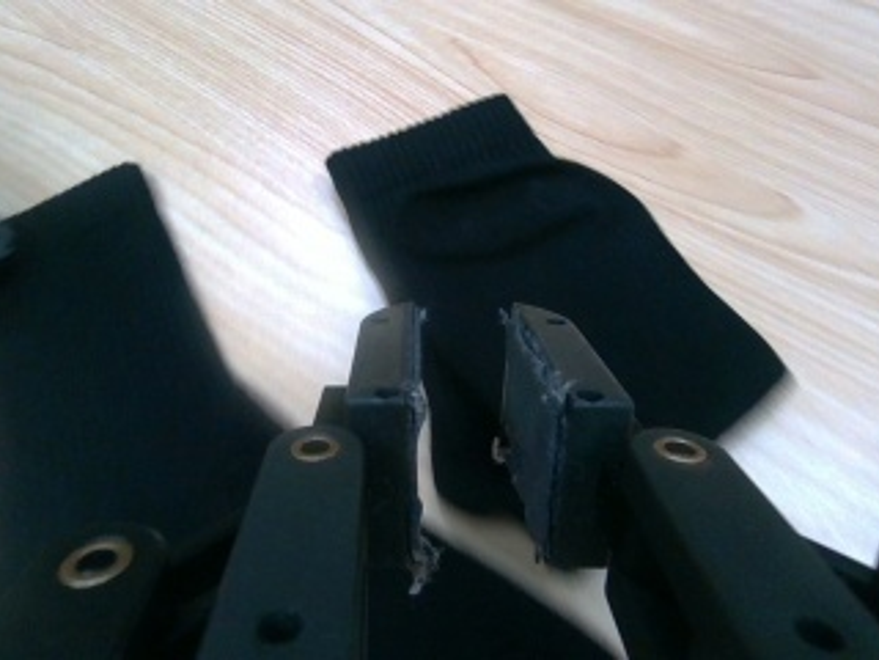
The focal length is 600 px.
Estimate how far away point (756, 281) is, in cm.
18.6
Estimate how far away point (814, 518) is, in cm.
15.5
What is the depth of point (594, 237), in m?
0.19
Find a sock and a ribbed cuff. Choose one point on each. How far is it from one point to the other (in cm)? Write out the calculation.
Sock: pixel (495, 226), depth ≈ 19.2 cm
Ribbed cuff: pixel (479, 138), depth ≈ 21.1 cm
Offset across the image ≈ 3.4 cm
Depth offset = 21.1 − 19.2 = 1.9 cm
Distance = √(offset across the image² + depth offset²) = √(3.4² + 1.9²) = 3.9 cm
